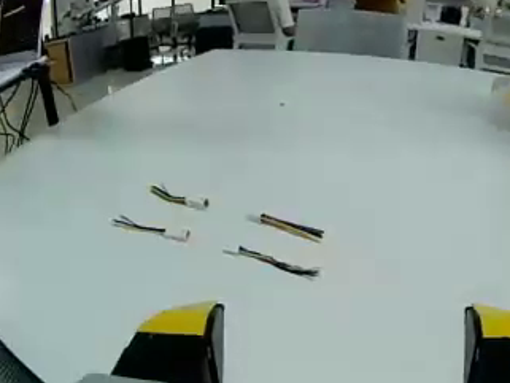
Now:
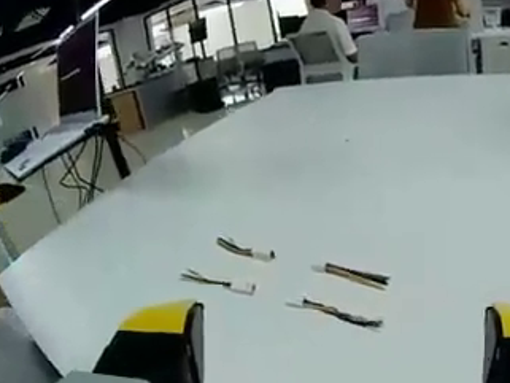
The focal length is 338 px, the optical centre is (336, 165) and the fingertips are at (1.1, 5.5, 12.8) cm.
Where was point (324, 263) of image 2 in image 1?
[260, 214]
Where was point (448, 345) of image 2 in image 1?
[385, 298]
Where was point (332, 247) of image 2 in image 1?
[268, 199]
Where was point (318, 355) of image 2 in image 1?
[256, 301]
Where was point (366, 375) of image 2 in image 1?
[305, 322]
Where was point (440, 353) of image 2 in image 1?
[377, 305]
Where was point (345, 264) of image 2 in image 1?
[280, 216]
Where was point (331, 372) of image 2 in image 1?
[270, 318]
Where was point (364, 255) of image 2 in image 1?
[300, 209]
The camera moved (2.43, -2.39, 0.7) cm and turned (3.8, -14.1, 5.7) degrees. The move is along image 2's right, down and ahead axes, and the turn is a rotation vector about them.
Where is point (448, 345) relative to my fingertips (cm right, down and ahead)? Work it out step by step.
Match in image 1: (385, 298)
Lens distortion: too large to triangulate
Depth ≈ 22.5 cm
Right of the camera ≈ 8.7 cm
Down from the camera ≈ 14.1 cm
Offset = (right, down, depth) - fingertips = (8.7, 14.1, 22.5) - (1.1, 5.5, 12.8) = (7.6, 8.6, 9.7) cm
Is that point where the fingertips would close? no
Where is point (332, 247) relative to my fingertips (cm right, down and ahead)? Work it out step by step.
Match in image 1: (268, 199)
Lens distortion: too large to triangulate
Depth ≈ 36.7 cm
Right of the camera ≈ -0.4 cm
Down from the camera ≈ 9.1 cm
Offset = (right, down, depth) - fingertips = (-0.4, 9.1, 36.7) - (1.1, 5.5, 12.8) = (-1.5, 3.6, 23.9) cm
Is that point where the fingertips would close? no
